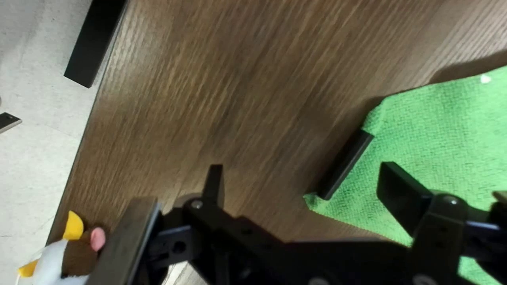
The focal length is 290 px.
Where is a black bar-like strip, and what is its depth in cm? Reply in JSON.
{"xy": [345, 166], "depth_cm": 17.8}
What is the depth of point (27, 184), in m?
0.940
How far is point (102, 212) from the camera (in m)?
0.192
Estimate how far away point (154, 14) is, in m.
0.145
